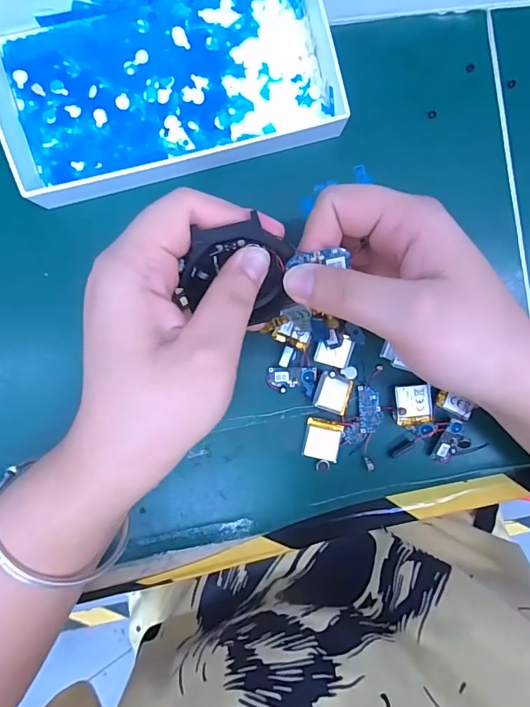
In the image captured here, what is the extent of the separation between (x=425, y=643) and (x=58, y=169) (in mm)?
321

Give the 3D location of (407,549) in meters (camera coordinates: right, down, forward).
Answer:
(0.090, 0.122, 0.266)

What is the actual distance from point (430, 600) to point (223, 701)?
0.11 metres

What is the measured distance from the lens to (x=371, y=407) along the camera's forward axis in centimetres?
25.2

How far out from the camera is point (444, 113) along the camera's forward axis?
0.810 ft

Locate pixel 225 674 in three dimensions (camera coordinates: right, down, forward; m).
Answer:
(-0.018, 0.159, 0.223)

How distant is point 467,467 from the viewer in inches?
10.29

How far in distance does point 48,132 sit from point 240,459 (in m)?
0.21

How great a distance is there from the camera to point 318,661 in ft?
0.74

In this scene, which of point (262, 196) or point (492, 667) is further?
point (262, 196)

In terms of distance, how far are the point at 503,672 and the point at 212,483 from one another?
0.549 ft

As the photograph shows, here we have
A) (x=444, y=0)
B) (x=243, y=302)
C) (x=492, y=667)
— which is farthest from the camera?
(x=444, y=0)

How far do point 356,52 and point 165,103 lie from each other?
0.12 m

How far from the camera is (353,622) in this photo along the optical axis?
24.3 centimetres

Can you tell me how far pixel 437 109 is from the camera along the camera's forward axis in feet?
0.81

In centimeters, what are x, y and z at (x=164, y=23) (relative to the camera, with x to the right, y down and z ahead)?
(-5.5, -18.4, 23.2)

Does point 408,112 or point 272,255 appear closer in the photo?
point 272,255

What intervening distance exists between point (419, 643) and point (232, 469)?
0.440 ft

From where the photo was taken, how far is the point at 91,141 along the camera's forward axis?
0.24 meters

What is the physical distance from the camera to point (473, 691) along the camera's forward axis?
19.6 centimetres

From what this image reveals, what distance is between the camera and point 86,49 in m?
0.24

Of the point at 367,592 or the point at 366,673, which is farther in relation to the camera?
the point at 367,592

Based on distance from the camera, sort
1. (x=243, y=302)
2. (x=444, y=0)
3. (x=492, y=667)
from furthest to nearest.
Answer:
(x=444, y=0)
(x=492, y=667)
(x=243, y=302)
